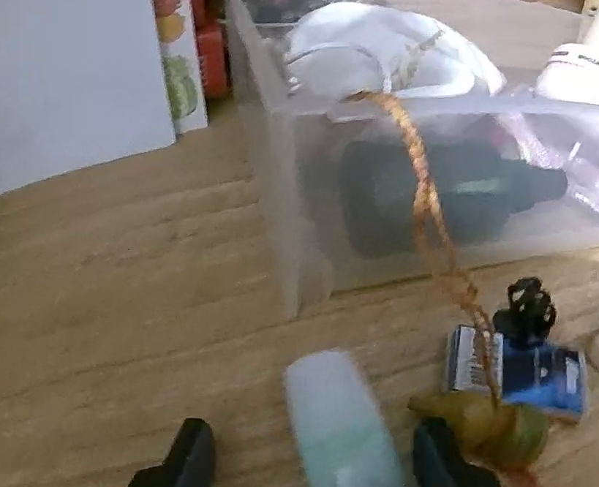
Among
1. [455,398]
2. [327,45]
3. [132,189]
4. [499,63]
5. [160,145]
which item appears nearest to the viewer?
[455,398]

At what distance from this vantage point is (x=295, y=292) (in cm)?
14.6

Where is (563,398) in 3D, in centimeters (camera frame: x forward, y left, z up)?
(11.7, -8.3, -4.6)

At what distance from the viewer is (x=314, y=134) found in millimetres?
104

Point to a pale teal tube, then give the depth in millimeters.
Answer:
[356,479], 99 millimeters

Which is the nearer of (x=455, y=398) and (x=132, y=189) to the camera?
(x=455, y=398)

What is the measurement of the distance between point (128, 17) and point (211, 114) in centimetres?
8.7

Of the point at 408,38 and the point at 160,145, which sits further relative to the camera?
the point at 160,145

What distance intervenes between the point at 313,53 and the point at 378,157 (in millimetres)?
76

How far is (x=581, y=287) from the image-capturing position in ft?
0.520

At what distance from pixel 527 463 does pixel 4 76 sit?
27.1 centimetres

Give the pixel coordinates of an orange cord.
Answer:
(423,178)

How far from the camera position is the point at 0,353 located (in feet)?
0.467

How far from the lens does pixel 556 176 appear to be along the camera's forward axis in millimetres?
136

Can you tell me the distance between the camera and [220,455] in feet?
0.382

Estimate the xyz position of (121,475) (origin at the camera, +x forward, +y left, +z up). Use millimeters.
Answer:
(111, 53, -66)

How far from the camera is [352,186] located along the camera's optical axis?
120 mm

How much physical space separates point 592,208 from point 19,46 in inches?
10.57

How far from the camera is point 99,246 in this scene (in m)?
0.182
